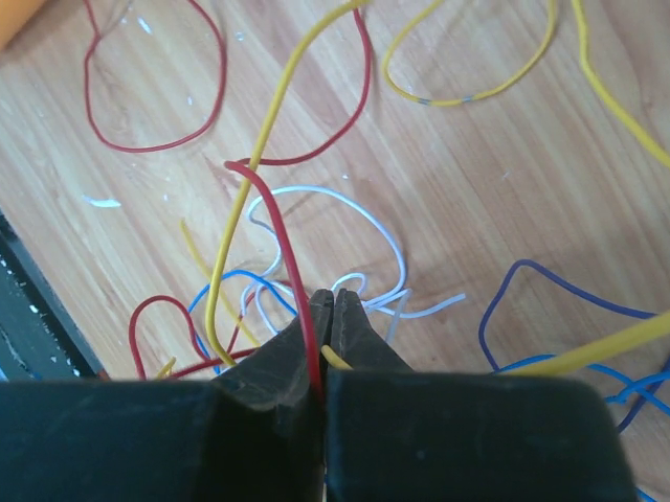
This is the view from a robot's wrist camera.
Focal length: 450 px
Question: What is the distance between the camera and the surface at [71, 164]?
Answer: 10.3 in.

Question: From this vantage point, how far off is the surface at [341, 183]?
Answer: 6.9 in.

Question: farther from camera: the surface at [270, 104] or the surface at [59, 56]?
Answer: The surface at [59, 56].

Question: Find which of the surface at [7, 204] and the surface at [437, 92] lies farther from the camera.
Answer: The surface at [7, 204].

